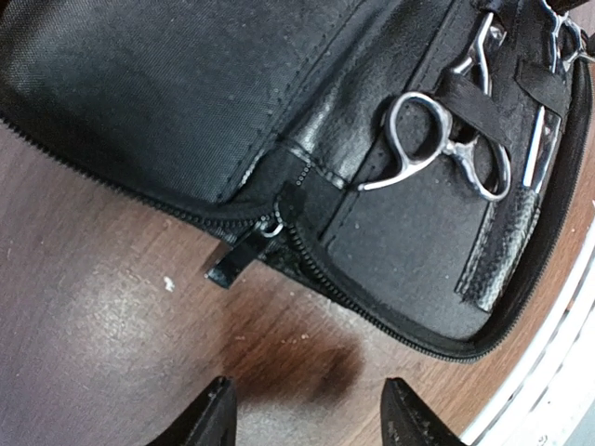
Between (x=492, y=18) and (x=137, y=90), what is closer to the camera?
(x=137, y=90)

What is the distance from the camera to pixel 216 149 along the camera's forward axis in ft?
0.271

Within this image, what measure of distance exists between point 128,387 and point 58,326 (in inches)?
1.39

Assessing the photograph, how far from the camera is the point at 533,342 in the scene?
0.130 meters

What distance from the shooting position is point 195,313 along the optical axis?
98 mm

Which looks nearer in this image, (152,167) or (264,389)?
(152,167)

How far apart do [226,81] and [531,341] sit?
0.181 m

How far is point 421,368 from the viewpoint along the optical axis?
0.380 ft

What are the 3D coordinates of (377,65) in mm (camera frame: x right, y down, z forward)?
(25, -57, 95)

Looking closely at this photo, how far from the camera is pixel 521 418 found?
13.4cm

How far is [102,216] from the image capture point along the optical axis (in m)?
0.090

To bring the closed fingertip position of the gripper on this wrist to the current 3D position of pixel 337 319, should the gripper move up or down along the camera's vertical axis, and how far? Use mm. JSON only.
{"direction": "up", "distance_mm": 22}

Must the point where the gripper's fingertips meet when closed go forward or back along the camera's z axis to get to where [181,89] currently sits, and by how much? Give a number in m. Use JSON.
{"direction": "back", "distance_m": 0.019}

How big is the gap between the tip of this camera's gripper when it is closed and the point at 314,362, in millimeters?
15

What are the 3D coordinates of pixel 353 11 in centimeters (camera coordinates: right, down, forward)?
(1.7, -7.7, 9.0)

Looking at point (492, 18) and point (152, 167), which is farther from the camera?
point (492, 18)

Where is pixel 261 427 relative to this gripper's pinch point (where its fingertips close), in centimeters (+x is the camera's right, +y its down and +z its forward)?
(-1.8, 2.3, 1.1)

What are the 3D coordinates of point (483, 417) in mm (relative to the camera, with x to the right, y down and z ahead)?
(94, 98, 127)

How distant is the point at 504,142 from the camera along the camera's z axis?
4.22 inches

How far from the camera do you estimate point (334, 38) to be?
0.295 feet

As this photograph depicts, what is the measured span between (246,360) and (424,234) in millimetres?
76

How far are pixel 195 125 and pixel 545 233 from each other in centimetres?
14.5

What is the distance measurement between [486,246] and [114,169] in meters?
0.128

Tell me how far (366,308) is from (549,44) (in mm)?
173

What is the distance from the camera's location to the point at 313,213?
0.095m
